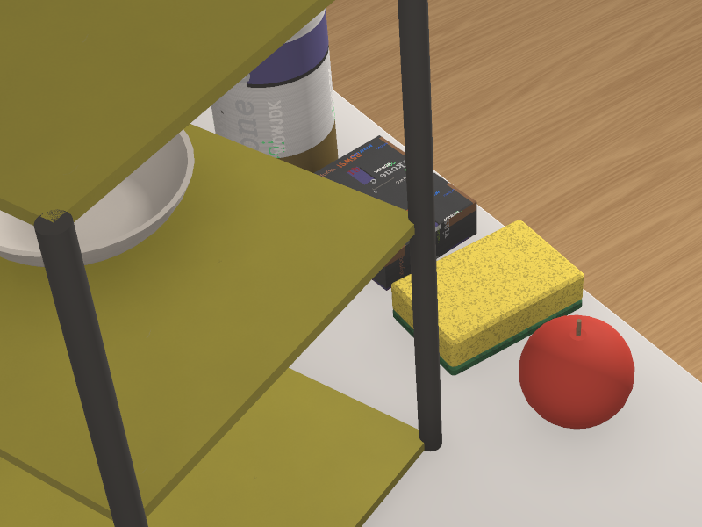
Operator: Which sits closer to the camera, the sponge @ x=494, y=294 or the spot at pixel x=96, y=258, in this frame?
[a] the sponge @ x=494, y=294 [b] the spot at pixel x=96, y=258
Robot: b
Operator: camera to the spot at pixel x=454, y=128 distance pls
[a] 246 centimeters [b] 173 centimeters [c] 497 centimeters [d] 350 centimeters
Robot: a
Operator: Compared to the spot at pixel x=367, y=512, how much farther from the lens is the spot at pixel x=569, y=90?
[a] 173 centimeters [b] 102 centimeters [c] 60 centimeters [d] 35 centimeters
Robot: a
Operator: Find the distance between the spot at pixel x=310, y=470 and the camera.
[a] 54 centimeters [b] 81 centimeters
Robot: b
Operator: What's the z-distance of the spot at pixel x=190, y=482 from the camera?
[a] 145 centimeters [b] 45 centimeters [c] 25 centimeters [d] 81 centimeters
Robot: d
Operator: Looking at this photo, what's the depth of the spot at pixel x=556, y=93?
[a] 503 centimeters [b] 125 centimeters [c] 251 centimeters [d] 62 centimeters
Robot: c
